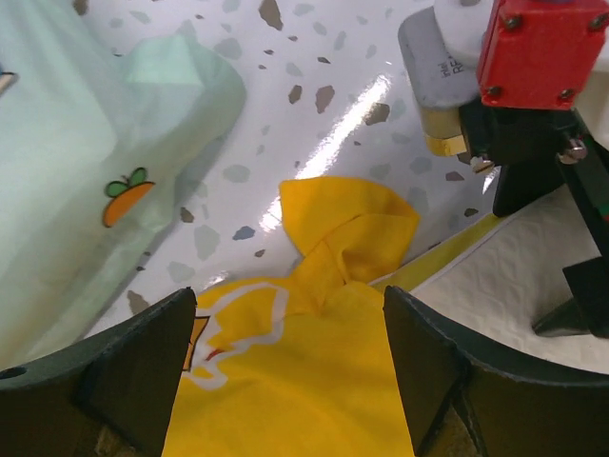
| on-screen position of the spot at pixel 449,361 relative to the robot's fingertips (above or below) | below |
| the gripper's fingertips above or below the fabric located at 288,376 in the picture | above |
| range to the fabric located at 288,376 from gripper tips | 6.9cm |
